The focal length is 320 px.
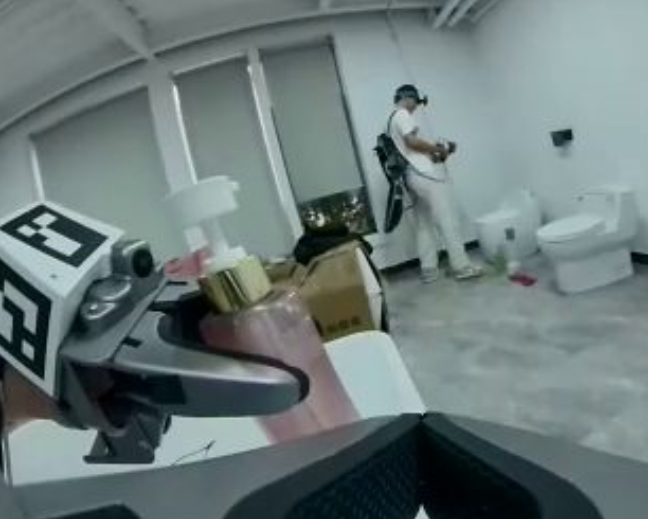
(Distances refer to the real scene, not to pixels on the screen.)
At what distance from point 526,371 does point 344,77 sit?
118.06 inches

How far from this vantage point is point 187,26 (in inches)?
102.54

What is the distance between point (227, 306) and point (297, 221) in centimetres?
312.0

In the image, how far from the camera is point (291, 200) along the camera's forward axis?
3209mm

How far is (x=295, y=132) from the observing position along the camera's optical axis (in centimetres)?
317.8

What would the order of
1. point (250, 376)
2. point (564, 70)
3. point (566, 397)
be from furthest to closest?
point (564, 70)
point (566, 397)
point (250, 376)

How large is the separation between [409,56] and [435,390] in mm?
3117

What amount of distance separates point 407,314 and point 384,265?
3.601ft

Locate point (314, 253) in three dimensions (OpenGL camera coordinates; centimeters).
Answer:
(-5.9, 3.8, -199.1)

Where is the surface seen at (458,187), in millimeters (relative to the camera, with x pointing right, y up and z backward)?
(1376, 773, -3105)

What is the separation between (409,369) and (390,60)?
2906 mm

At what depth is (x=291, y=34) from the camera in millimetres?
2865

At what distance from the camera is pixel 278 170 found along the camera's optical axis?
123.62 inches

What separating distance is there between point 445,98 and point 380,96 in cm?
69.2

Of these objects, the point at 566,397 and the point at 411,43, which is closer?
the point at 566,397

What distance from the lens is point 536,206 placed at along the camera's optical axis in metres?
2.375

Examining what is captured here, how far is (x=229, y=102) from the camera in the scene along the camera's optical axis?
10.113 ft

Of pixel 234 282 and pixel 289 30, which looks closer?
pixel 234 282

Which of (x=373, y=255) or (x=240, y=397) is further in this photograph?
(x=373, y=255)

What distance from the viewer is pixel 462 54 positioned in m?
2.829

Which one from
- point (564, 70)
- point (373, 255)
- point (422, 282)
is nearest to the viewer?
point (564, 70)

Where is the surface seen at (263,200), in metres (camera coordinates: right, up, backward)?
(-0.607, 0.578, -3.273)

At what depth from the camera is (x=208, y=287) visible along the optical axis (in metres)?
0.173
